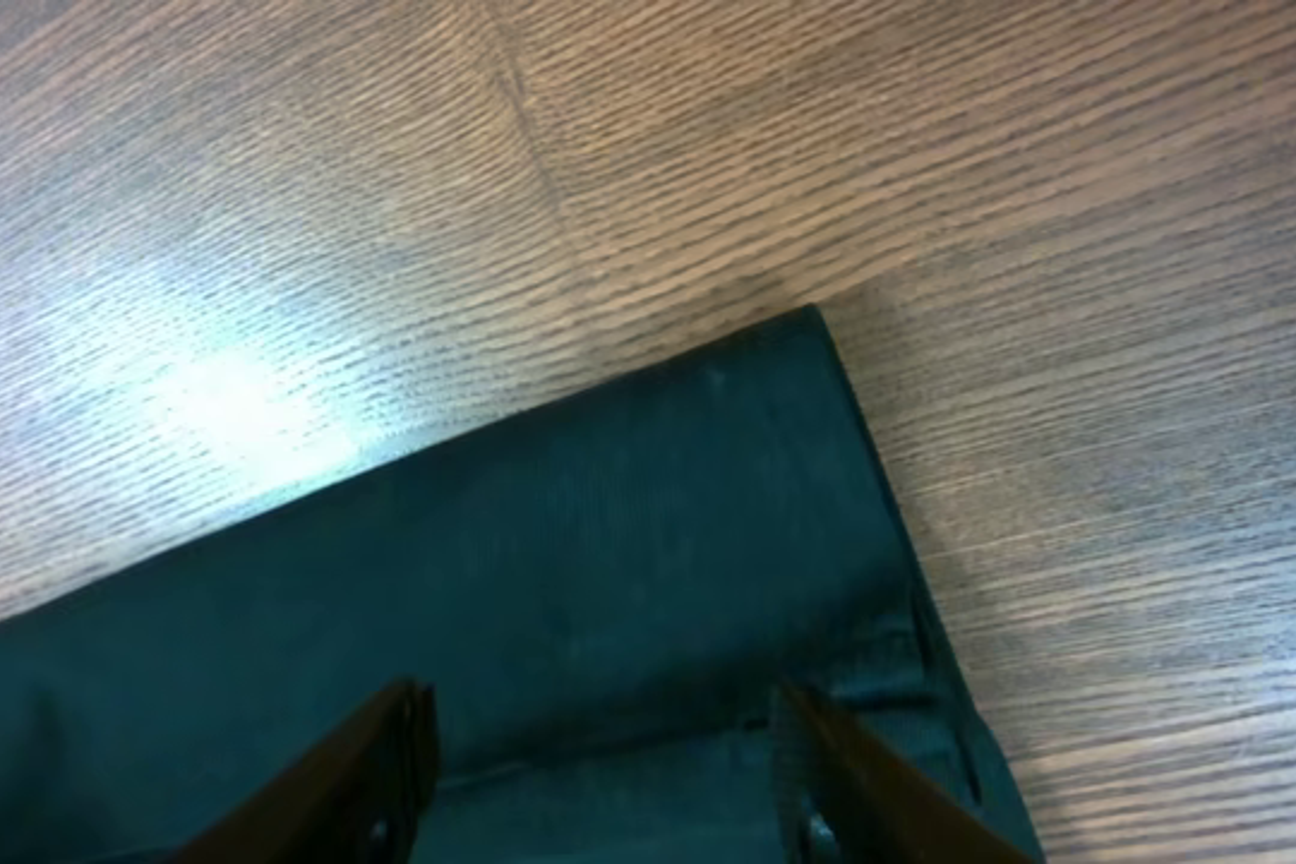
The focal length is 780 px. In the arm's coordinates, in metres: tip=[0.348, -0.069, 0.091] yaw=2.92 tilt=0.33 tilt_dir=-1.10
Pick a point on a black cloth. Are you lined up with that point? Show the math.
Black cloth: pixel (634, 553)
Spot straight below the gripper: (689, 507)
Error right in the picture ≈ -0.014 m
Error up in the picture ≈ -0.012 m
Picture right, in the arm's axes = (cos(yaw), sin(yaw)) = (cos(2.92), sin(2.92)) = (-0.976, 0.220)
Picture up, in the arm's axes = (-sin(yaw), cos(yaw)) = (-0.220, -0.976)
Move = error right × picture right + error up × picture up = -0.014 × (-0.976, 0.220) + (-0.012) × (-0.220, -0.976) = (0.016, 0.009) m
Goal = tip + move = (0.348, -0.069) + (0.016, 0.009) = (0.364, -0.060) m
Length of the move = √(0.016² + 0.009²) = 0.018 m
Lined up (within 0.02 m)? 0.018 < 0.02, so yes
